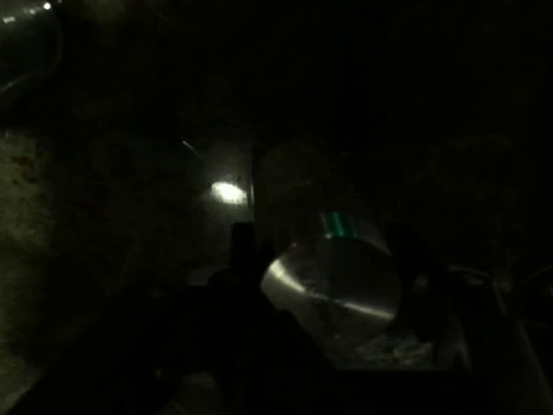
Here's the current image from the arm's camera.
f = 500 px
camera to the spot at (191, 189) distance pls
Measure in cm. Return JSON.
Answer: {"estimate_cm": 23.0}
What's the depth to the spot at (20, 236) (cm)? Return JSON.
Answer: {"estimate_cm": 23.5}
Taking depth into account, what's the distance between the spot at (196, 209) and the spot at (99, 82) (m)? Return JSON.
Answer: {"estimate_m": 0.072}
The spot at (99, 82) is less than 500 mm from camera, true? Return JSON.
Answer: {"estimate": true}
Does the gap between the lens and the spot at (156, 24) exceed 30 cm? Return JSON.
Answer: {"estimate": false}
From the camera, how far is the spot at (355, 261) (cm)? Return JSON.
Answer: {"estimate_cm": 13.8}
